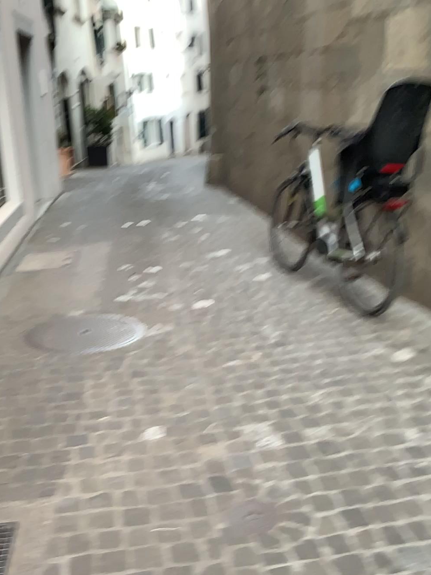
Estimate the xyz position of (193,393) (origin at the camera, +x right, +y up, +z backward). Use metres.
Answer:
(-0.11, -0.50, -3.31)

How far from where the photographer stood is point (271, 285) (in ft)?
15.9

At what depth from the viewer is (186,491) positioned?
2.54 meters

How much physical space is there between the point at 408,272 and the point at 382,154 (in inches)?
28.0

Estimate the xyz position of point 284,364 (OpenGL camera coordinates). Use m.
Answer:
(0.35, -0.39, -3.56)

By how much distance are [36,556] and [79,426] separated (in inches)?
33.8

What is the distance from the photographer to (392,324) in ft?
12.9

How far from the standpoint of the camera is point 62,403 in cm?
326

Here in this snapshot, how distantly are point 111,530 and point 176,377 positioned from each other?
122cm

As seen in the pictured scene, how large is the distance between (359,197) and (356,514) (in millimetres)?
2172

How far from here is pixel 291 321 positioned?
4.14 meters

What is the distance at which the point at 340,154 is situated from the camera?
4.10 metres

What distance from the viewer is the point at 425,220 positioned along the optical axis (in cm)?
397

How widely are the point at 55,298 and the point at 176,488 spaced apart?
2.50 metres

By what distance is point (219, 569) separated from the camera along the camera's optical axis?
2.14 meters

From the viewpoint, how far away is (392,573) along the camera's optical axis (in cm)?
208

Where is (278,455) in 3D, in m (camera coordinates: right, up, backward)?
(0.24, -0.66, -2.74)
